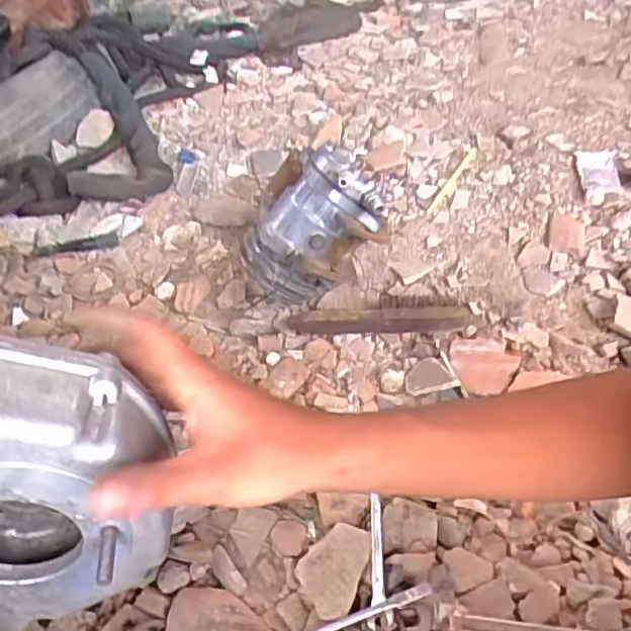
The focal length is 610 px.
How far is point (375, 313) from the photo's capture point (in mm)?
803

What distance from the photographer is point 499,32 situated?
1.60 meters

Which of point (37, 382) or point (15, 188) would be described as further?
point (15, 188)

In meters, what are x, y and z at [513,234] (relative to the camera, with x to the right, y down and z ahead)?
(0.306, -0.126, 0.938)

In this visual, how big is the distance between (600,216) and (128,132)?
900 mm

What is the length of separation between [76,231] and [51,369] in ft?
2.61

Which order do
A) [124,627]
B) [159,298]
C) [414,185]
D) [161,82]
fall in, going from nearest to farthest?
[124,627] → [159,298] → [414,185] → [161,82]

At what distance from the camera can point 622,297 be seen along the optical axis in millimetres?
801

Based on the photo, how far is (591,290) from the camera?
0.83 m

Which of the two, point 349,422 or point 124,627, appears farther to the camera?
point 124,627

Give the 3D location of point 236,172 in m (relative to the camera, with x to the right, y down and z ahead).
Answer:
(-0.148, -0.267, 1.129)

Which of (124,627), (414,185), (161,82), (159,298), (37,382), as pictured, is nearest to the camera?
(37,382)

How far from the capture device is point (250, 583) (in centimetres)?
59.2

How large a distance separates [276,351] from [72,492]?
0.52m

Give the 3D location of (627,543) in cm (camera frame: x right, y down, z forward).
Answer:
(30.7, 22.5, 59.6)

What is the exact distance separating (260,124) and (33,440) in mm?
1106

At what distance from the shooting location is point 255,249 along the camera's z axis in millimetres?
814

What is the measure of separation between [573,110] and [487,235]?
1.533 feet

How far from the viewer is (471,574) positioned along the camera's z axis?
1.913 ft

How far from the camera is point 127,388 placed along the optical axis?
0.33 meters

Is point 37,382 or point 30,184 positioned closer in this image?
point 37,382

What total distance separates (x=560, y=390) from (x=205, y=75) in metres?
1.26

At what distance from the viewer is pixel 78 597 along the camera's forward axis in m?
0.35
